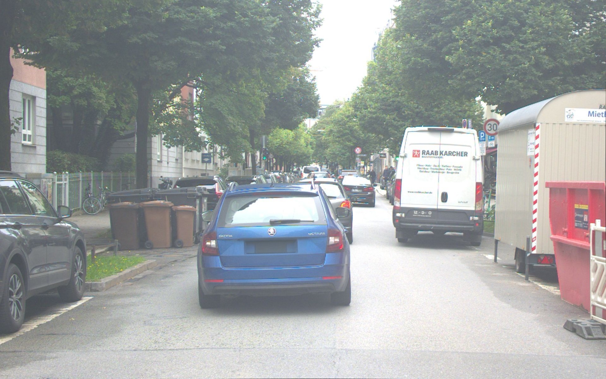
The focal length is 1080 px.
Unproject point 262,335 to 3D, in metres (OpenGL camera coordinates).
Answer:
(-0.37, -1.44, -10.45)

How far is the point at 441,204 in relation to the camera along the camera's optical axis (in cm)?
2363

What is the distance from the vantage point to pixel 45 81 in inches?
1343

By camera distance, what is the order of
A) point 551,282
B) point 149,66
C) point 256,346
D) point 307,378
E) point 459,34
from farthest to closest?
1. point 459,34
2. point 149,66
3. point 551,282
4. point 256,346
5. point 307,378

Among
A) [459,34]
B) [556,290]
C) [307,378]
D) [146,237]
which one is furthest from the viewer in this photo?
[459,34]

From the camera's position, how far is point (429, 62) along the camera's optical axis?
2976cm

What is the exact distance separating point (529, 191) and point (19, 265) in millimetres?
9056

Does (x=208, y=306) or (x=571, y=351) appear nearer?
(x=571, y=351)

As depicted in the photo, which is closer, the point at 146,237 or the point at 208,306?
the point at 208,306

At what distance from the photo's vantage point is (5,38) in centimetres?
1687

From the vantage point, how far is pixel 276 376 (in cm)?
826

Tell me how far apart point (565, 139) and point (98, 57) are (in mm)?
13316

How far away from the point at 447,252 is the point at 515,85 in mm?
7593

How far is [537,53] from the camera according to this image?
2847cm

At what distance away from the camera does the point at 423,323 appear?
11.3 m

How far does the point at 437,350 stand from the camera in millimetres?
9644

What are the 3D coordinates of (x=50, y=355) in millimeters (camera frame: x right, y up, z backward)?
(-2209, -1488, -9555)

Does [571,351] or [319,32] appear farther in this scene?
[319,32]

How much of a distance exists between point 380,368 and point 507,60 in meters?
20.4

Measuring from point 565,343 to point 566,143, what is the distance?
632 cm

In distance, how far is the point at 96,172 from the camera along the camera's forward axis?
41.8 metres

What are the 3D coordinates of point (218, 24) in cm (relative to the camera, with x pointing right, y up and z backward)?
(-191, 369, -2501)

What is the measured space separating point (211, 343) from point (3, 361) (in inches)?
73.0
